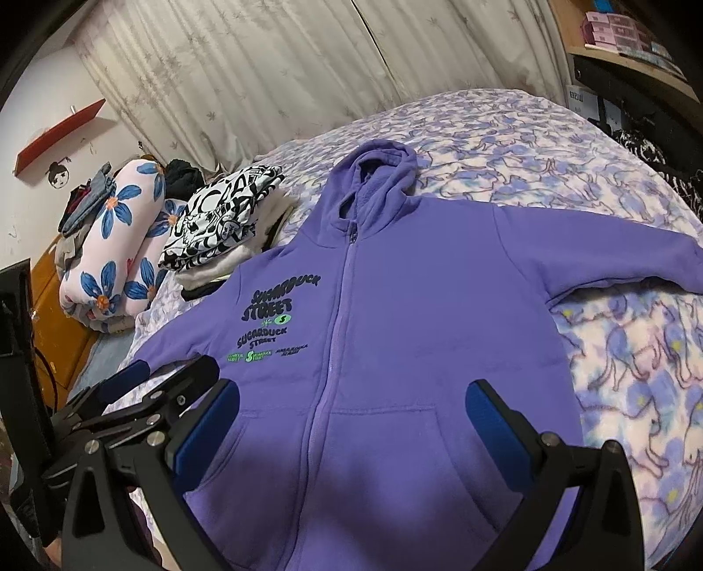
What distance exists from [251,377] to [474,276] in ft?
1.05

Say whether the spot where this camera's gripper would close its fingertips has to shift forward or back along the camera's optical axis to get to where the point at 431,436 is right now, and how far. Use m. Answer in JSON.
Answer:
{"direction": "forward", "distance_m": 0.078}

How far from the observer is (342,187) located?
1.813ft

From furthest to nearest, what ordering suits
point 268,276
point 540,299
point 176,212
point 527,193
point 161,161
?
point 161,161 > point 176,212 > point 268,276 > point 527,193 > point 540,299

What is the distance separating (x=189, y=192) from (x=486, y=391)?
140.0 centimetres

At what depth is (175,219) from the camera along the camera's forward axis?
2.922ft

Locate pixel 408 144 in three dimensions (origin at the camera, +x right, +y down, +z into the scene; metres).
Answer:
(0.152, -0.434, 0.633)

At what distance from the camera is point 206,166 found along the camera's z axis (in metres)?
1.26

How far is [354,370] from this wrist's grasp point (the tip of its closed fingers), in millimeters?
170

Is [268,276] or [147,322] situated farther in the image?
[147,322]

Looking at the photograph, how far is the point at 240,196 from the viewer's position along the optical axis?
1.693 ft

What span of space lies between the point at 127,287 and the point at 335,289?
0.80m

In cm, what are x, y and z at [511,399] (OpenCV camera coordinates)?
(14.3, 8.6, 20.2)

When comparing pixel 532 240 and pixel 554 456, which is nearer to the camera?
pixel 554 456

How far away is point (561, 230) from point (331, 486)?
1.372ft

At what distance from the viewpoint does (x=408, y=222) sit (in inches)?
16.72

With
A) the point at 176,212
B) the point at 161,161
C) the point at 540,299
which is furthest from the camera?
the point at 161,161

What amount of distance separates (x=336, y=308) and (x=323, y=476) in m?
0.22

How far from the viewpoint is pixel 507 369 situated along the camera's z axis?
223 mm

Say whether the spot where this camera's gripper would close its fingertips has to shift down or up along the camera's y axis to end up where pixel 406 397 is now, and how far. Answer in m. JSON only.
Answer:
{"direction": "down", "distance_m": 0.054}

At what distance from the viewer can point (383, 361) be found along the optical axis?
289 millimetres

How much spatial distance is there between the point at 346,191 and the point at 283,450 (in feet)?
1.63

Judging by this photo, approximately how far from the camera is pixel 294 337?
0.36 metres

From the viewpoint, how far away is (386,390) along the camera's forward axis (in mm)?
261

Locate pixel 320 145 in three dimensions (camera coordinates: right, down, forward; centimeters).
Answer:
(-12.9, -63.5, 94.9)

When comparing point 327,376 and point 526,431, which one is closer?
point 526,431

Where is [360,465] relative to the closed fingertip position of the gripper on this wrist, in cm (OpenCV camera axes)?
(0.6, 10.9, 8.1)
